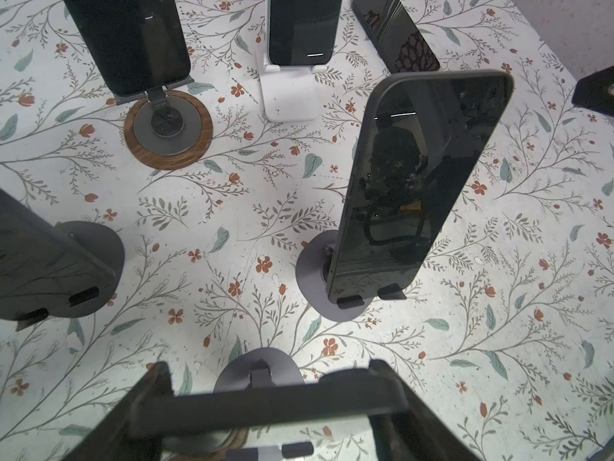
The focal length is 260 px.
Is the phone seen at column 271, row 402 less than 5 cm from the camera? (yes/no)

No

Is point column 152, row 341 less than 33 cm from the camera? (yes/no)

Yes

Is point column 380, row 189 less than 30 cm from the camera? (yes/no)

Yes

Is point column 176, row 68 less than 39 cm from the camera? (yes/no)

Yes

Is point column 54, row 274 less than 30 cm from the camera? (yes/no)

Yes

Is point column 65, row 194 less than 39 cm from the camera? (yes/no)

Yes

